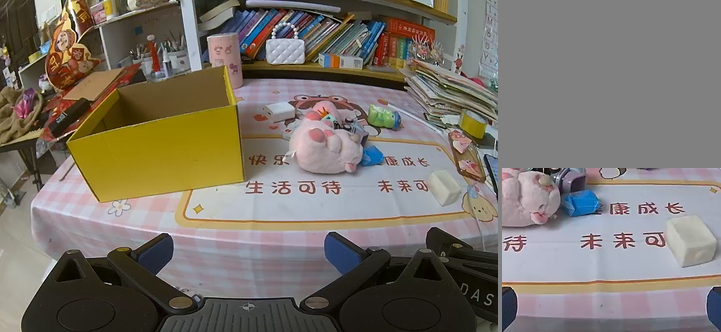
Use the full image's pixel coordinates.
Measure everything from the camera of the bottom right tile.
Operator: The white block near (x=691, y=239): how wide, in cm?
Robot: 5.4 centimeters.
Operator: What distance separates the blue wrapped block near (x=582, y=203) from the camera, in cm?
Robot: 36.8 centimeters.
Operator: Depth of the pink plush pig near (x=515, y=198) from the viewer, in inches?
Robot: 12.5 inches.
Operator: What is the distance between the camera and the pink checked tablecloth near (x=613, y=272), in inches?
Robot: 11.9 inches.
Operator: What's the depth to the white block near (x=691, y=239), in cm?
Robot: 30.3 centimeters.
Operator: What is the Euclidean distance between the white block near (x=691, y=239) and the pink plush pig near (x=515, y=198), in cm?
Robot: 19.8 centimeters.
